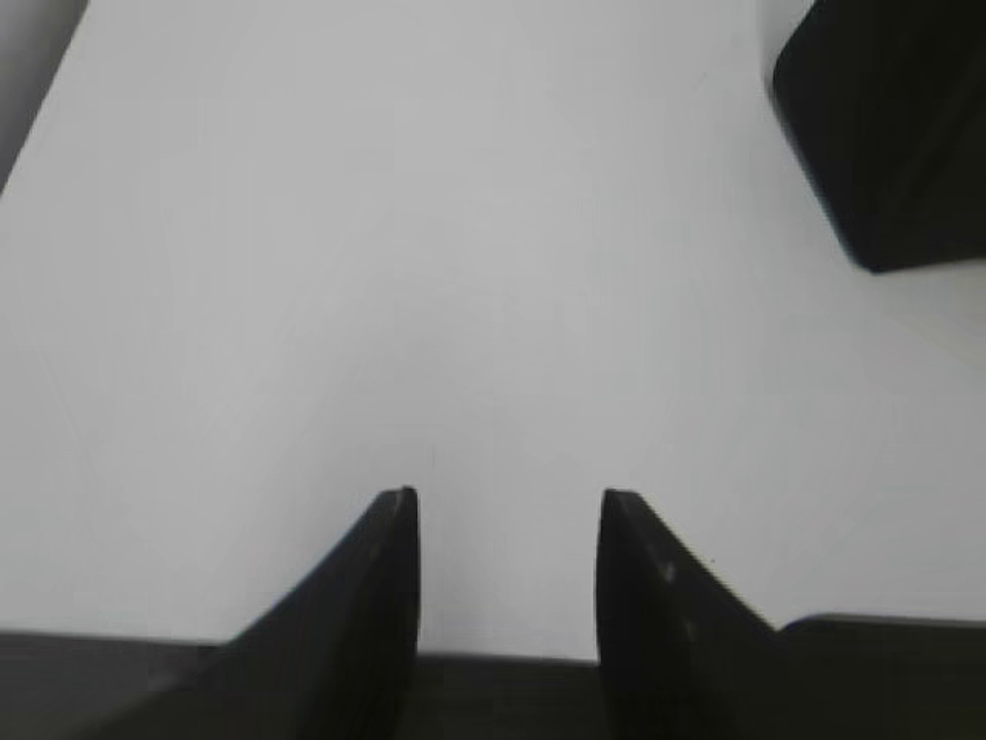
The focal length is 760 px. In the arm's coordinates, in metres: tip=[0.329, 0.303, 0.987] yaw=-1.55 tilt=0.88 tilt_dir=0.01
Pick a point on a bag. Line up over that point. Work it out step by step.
Bag: pixel (894, 139)
Spot straight below the gripper: (491, 685)
Error right in the picture ≈ 0.195 m
Error up in the picture ≈ 0.244 m
Picture right, in the arm's axes = (cos(yaw), sin(yaw)) = (cos(-1.55), sin(-1.55)) = (0.021, -1.000)
Picture up, in the arm's axes = (-sin(yaw), cos(yaw)) = (1.000, 0.021)
Move = error right × picture right + error up × picture up = 0.195 × (0.021, -1.000) + 0.244 × (1.000, 0.021) = (0.248, -0.190) m
New position = tip + move = (0.329, 0.303) + (0.248, -0.190) = (0.577, 0.113) m
Distance to move = √(0.248² + (-0.190)²) = 0.312 m
Lined up to begin with (within 0.02 m)? 0.312 ≥ 0.02, so no
